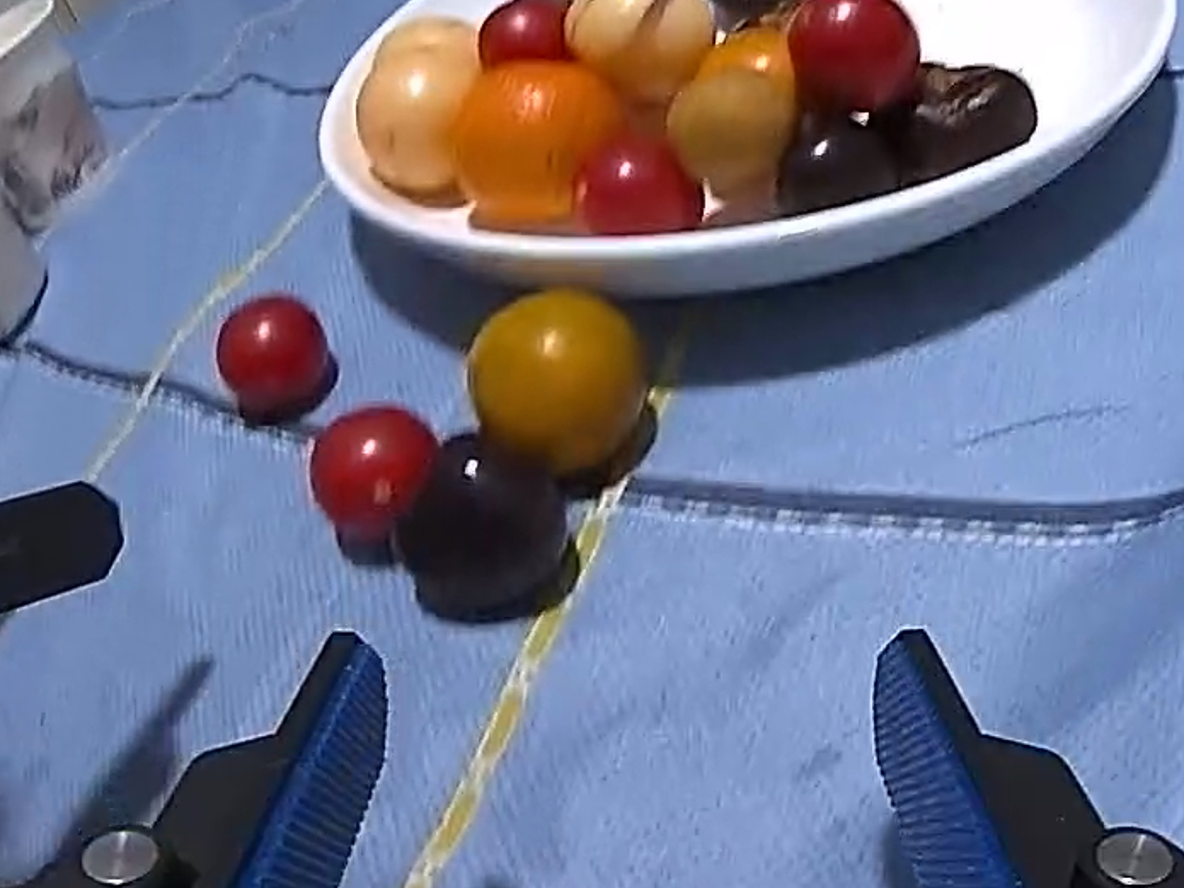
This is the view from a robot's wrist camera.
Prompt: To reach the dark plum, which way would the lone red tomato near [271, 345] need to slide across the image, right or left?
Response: right

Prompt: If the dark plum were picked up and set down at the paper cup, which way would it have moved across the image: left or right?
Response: left

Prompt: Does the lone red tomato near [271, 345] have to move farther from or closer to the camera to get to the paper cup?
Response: farther

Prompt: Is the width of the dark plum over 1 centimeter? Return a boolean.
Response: true

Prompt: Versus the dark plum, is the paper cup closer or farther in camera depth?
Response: farther

